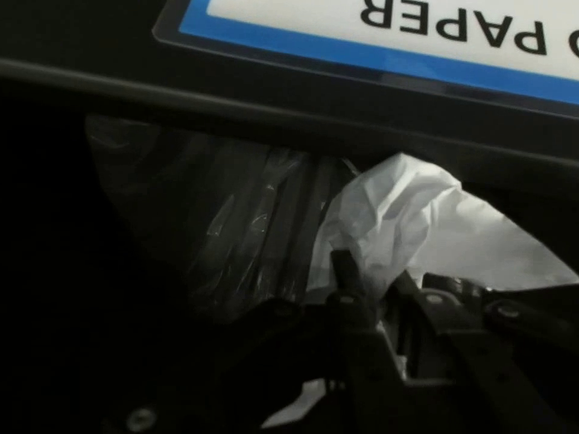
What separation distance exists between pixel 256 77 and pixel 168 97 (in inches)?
1.15

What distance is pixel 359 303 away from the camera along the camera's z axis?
125mm

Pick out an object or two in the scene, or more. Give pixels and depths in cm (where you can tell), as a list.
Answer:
- clear bin liner [252, 223]
- crumpled white paper [397, 205]: 14.9 cm

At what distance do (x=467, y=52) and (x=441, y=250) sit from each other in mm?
71

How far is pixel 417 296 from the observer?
0.130 meters

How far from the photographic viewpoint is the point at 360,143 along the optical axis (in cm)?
14.6

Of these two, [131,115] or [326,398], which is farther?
[131,115]

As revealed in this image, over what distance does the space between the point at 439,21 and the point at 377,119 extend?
2.09 inches

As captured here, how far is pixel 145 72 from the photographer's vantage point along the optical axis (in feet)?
0.472

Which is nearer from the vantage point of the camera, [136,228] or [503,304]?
[503,304]

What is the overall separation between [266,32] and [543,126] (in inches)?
3.86

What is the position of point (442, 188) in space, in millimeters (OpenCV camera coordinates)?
(52, -10, 149)

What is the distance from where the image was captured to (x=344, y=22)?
6.31 inches

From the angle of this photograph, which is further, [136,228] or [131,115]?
[136,228]

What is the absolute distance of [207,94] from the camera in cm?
14.2

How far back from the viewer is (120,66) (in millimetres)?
144

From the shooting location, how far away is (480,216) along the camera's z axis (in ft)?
0.505

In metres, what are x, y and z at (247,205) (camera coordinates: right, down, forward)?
(-0.046, -0.012, 0.478)
